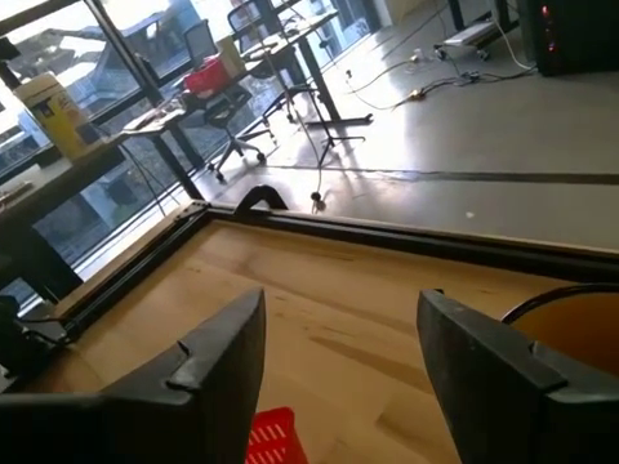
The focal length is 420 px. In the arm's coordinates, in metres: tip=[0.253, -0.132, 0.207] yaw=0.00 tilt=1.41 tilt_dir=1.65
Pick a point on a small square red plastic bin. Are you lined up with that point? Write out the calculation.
Small square red plastic bin: pixel (270, 420)
Going straight down, the gripper lands: below the image
Gap right in the image ≈ -0.124 m
Gap up in the image ≈ 0.104 m
Image right, in the arm's axes = (cos(yaw), sin(yaw)) = (cos(0.00), sin(0.00)) = (1.000, 0.000)
Image up, in the arm's axes = (-sin(yaw), cos(yaw)) = (0.000, 1.000)
Move = gap right × image right + gap up × image up = -0.124 × (1.000, 0.000) + 0.104 × (0.000, 1.000) = (-0.124, 0.104) m
Target = tip + move = (0.253, -0.132) + (-0.124, 0.104) = (0.129, -0.028) m
Length of the move = √((-0.124)² + 0.104²) = 0.162 m
Lined up (within 0.02 m)? 0.162 ≥ 0.02, so no
